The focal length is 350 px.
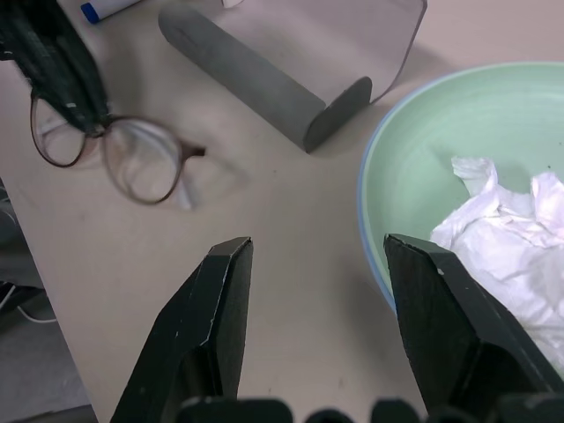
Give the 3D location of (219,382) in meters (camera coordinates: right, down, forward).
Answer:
(-0.010, 0.029, 0.057)

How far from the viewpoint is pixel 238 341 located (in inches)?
2.71

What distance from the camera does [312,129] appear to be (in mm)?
155

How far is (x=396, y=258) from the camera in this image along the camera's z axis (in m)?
0.083

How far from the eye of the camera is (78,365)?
12.3cm

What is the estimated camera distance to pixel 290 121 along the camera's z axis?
16.2 cm

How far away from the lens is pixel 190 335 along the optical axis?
5.3 cm

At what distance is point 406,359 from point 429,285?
0.170 ft

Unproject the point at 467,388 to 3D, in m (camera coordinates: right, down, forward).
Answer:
(0.032, 0.029, 0.057)

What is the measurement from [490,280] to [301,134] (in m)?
0.094

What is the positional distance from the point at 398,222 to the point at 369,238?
0.035 m

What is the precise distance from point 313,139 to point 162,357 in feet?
0.418

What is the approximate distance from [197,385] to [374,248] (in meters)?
0.067

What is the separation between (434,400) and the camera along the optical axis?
2.55 inches

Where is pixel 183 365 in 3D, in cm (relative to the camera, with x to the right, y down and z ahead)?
(-1.4, 2.3, 5.1)

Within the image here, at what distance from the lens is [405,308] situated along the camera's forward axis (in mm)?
77

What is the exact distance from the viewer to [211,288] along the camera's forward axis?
0.198 feet
